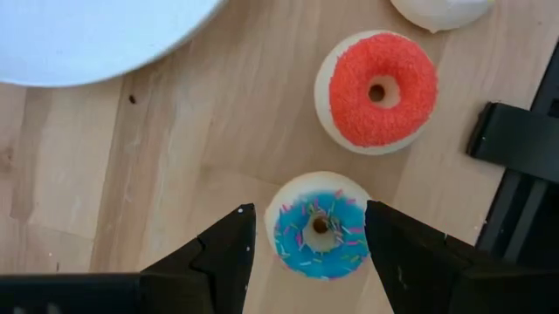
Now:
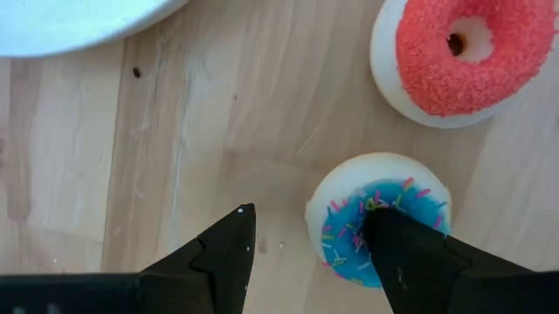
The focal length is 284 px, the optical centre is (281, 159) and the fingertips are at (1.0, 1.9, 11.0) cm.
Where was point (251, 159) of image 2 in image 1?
[223, 172]
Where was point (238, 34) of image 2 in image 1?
[215, 73]
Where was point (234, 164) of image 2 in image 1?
[209, 176]
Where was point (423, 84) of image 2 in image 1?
[347, 123]
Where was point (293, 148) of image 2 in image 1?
[257, 165]
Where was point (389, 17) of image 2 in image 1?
[325, 72]
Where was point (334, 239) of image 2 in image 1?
[282, 236]
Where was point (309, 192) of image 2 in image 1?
[268, 200]
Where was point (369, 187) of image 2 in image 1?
[310, 197]
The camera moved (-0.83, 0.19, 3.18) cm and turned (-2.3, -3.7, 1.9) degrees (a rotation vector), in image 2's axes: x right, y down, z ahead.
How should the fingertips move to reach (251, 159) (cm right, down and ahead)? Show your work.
Match in image 1: (223, 172)
Lens distortion: small
Corrected for the turn = (223, 172) rotated by (2.3, 3.7, -1.9) degrees = (242, 162)
Disparity in x = 242 − 251 = -9 px, too small to triangulate
Estimated depth ≈ 11.7 cm
Right of the camera = (x − centre x) × depth ÷ focal length = (251 − 281) × 11.7 ÷ 284 = -1.2 cm
Down from the camera = (y − centre y) × depth ÷ focal length = (159 − 159) × 11.7 ÷ 284 = 0.0 cm
From the fingertips = (right, down, depth) − fingertips = (-1.2, 0.0, 11.7) − (1.0, 1.9, 11.0) = (-2.2, -1.9, 0.7) cm
Is that point where the fingertips would close? maybe
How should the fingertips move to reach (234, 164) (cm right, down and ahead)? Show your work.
Match in image 1: (209, 176)
Lens distortion: small
Corrected for the turn = (209, 176) rotated by (2.3, 3.7, -1.9) degrees = (229, 166)
Disparity in x = 229 − 234 = -5 px, too small to triangulate
Estimated depth ≈ 11.8 cm
Right of the camera = (x − centre x) × depth ÷ focal length = (234 − 281) × 11.8 ÷ 284 = -2.0 cm
Down from the camera = (y − centre y) × depth ÷ focal length = (164 − 159) × 11.8 ÷ 284 = 0.2 cm
From the fingertips = (right, down, depth) − fingertips = (-2.0, 0.2, 11.8) − (1.0, 1.9, 11.0) = (-3.0, -1.7, 0.8) cm
Is that point where the fingertips would close? maybe
